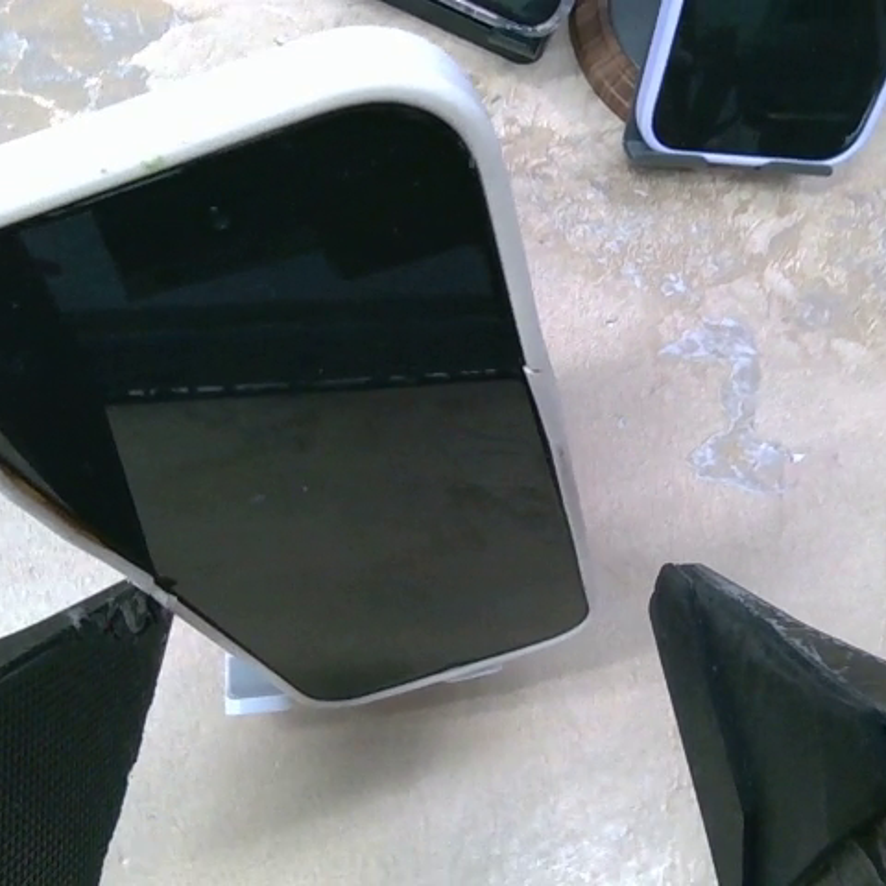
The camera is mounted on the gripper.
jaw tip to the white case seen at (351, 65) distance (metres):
0.095
